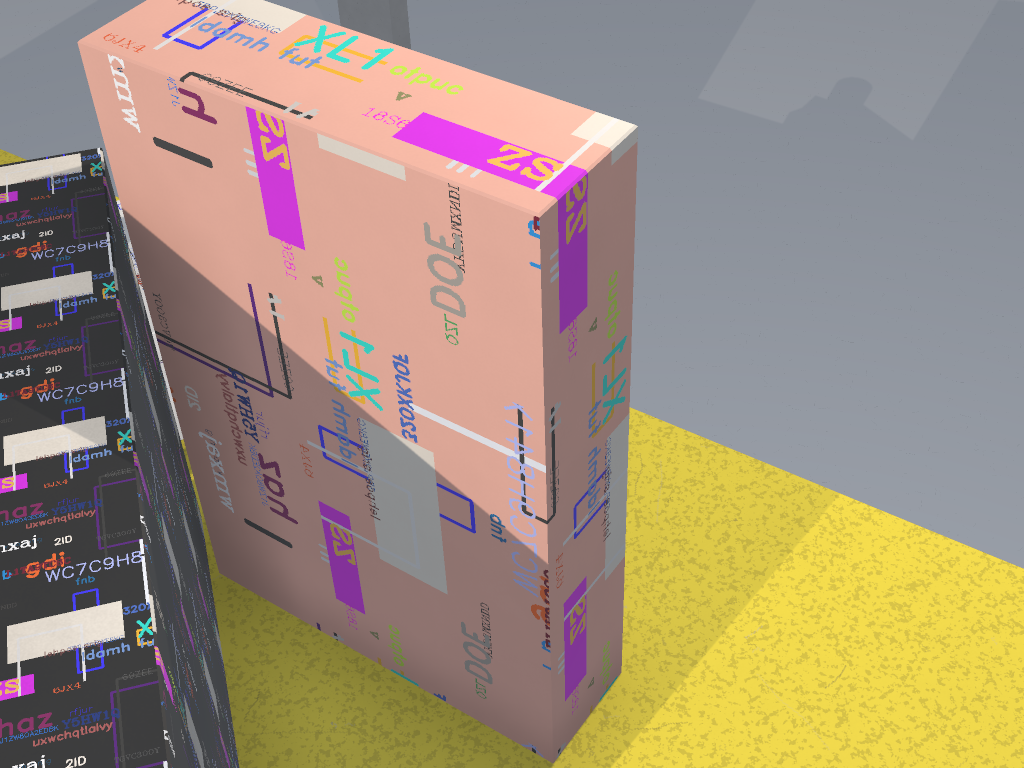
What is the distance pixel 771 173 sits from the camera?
231.3cm

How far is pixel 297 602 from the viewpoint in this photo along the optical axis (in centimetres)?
66.4

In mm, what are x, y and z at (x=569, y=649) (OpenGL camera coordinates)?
(23, -105, -577)

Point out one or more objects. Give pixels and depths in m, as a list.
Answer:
- box (390,341): 0.498 m

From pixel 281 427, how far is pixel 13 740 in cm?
22.0

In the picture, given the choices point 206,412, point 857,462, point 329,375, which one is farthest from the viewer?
point 857,462

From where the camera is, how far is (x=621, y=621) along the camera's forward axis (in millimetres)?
619

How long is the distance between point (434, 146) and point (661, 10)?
7.750 ft

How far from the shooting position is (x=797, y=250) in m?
2.167

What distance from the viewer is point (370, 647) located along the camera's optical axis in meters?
0.648

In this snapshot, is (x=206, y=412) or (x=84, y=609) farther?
(x=206, y=412)

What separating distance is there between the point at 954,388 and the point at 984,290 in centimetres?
22.0

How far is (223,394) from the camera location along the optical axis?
0.588 meters

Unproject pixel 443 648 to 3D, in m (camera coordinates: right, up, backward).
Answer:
(-0.029, -0.111, -0.609)

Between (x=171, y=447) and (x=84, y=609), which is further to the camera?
(x=171, y=447)

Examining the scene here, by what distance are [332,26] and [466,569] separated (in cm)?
20.8

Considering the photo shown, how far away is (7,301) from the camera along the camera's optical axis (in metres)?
0.504

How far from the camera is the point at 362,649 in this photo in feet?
2.146
